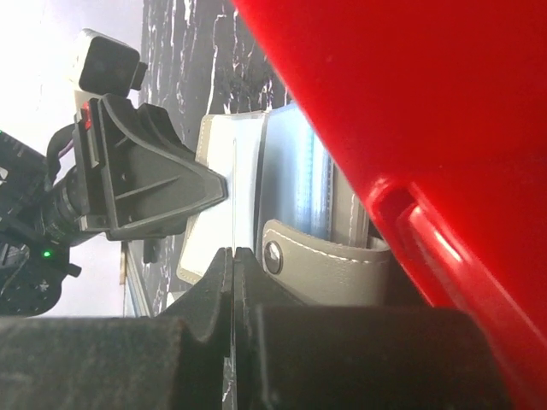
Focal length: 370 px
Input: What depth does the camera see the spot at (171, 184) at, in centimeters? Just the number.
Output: 22.5
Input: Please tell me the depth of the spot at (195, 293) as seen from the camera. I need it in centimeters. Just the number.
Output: 9.3
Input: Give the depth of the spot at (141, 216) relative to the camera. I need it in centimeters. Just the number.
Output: 23.4
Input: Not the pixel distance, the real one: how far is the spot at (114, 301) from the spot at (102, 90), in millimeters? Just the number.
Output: 579
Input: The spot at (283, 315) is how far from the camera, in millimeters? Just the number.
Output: 35
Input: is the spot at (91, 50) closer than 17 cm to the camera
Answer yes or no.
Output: No
